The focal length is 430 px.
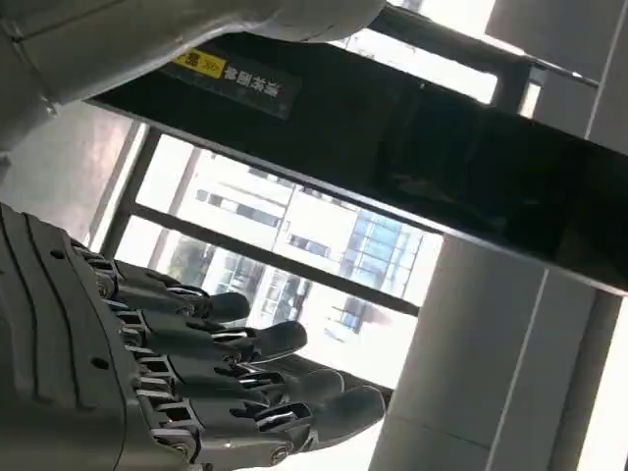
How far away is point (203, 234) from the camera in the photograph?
308.0 centimetres

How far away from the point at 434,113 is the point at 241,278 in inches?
106.24

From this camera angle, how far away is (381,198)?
19.09 inches

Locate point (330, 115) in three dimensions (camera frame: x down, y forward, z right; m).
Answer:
(-0.133, 0.472, 0.017)

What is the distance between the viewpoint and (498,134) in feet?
1.632

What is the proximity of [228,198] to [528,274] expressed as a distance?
2.021m

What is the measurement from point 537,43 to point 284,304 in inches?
116.27

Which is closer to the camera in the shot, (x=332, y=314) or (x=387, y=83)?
(x=387, y=83)

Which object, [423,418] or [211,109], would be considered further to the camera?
[423,418]

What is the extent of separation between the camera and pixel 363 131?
1.567ft

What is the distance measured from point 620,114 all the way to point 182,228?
3370 mm

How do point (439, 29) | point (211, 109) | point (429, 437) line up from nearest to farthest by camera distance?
1. point (211, 109)
2. point (429, 437)
3. point (439, 29)

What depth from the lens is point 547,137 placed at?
503 mm

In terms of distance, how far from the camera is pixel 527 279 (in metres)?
2.558

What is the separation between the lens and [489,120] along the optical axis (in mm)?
496

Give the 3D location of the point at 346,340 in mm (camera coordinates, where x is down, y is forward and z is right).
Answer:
(749, 3035, 228)

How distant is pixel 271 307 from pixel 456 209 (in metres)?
2.649

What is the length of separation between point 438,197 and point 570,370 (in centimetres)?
251.7

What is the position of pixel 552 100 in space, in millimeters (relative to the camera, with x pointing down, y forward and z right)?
(-1076, 3505, 1897)

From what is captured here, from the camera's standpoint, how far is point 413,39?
354.6 centimetres

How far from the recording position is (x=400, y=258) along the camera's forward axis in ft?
10.191

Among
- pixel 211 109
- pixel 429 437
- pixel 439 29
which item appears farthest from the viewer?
pixel 439 29

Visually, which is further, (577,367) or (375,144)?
(577,367)
